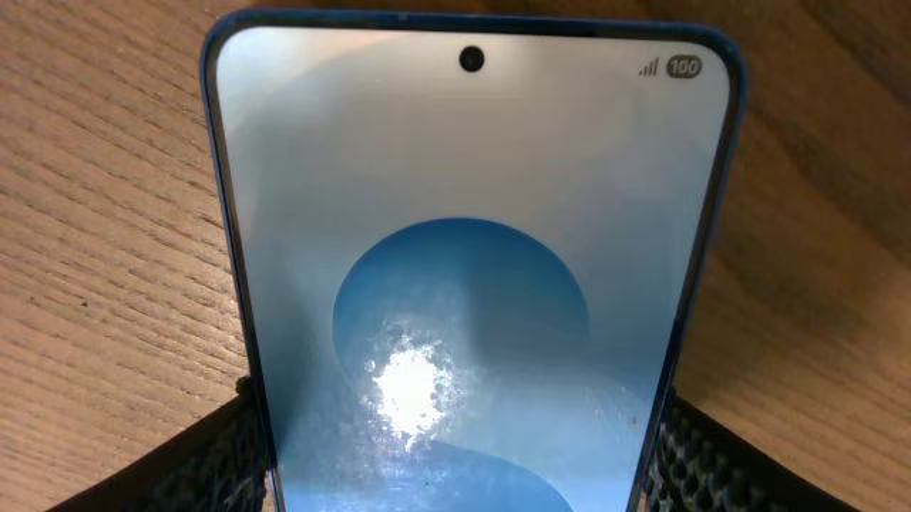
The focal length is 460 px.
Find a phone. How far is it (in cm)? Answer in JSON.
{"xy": [473, 158], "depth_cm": 6.5}
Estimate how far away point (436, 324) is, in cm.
7.6
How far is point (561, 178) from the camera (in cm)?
6.6
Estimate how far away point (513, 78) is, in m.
0.061
